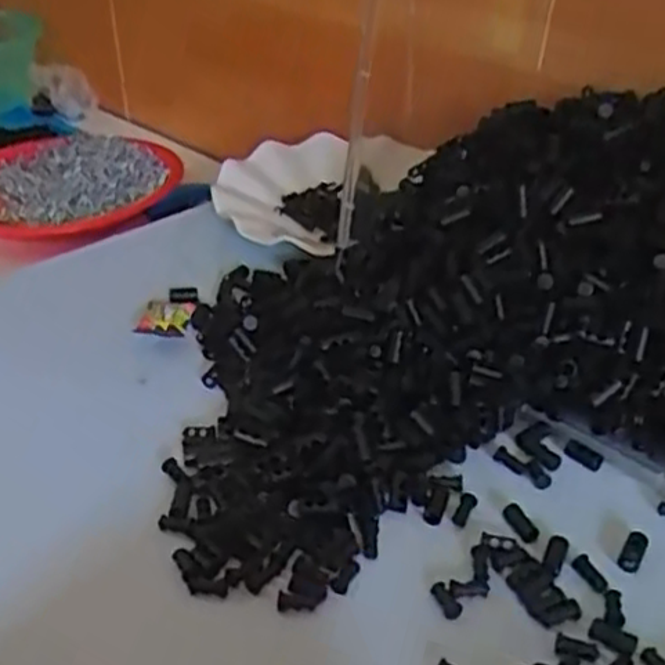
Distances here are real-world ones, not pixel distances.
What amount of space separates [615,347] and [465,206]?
0.12 meters

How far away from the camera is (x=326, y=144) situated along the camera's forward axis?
702 millimetres

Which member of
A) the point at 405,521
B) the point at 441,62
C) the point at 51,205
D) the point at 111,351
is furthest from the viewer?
the point at 51,205

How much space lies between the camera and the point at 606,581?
380 millimetres

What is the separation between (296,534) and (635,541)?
0.15 metres

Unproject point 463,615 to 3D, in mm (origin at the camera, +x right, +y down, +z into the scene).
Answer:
(54, 116, 365)

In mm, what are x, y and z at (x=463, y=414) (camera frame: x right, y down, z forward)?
(66, 41, 449)

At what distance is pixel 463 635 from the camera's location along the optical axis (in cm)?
35.7

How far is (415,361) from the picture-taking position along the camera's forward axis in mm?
477

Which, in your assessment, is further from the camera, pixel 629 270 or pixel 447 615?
pixel 629 270

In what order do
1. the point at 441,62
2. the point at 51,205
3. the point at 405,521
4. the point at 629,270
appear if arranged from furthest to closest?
1. the point at 51,205
2. the point at 441,62
3. the point at 629,270
4. the point at 405,521

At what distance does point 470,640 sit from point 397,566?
4.7 cm

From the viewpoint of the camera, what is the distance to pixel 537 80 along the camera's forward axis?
0.58 m

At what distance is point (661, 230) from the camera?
0.47 meters

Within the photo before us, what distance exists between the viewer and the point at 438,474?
17.26 inches

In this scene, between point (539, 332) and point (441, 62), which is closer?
point (539, 332)

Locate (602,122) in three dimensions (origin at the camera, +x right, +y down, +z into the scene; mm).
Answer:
(154, -120, 510)

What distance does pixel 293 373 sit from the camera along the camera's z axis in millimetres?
484

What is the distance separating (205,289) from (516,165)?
21.3cm

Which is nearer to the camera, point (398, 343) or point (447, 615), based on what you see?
point (447, 615)

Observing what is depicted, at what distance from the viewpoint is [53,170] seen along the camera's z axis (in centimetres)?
89.3

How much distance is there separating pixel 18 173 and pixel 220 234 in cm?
39.1

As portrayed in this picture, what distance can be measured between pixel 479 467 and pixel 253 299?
0.628ft
